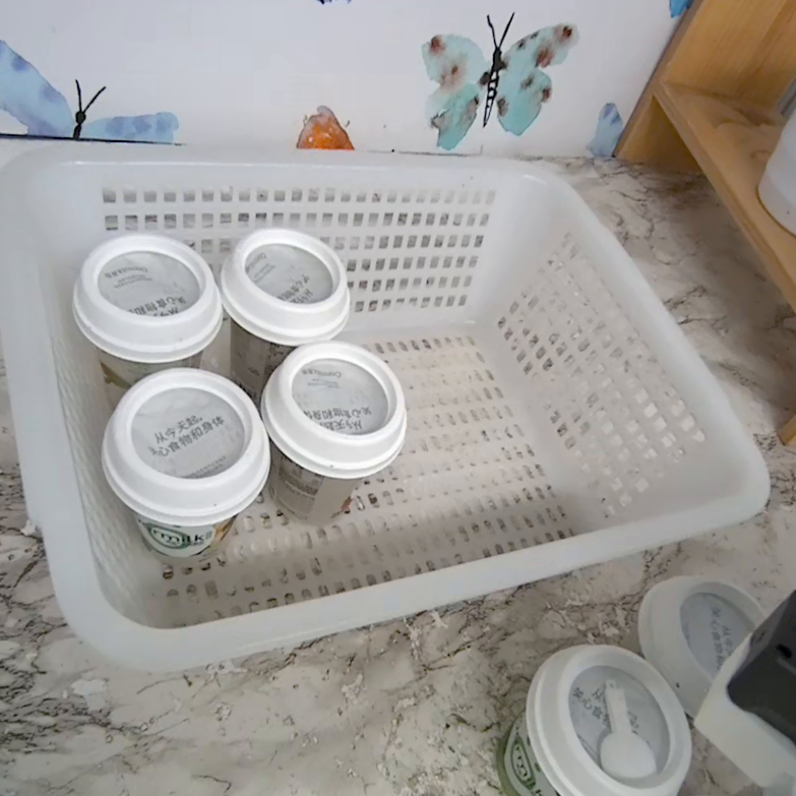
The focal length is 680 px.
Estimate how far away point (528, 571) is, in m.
0.28
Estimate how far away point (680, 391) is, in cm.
37.4
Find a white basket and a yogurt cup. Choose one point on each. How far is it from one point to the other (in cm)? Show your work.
White basket: at (577, 448), depth ≈ 43.5 cm
Yogurt cup: at (184, 448), depth ≈ 29.0 cm
Gap in the image plane ≈ 21.3 cm
Depth gap = 43.5 − 29.0 = 14.5 cm
Distance = √(gap in the image plane² + depth gap²) = √(21.3² + 14.5²) = 25.8 cm
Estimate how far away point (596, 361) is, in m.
0.41
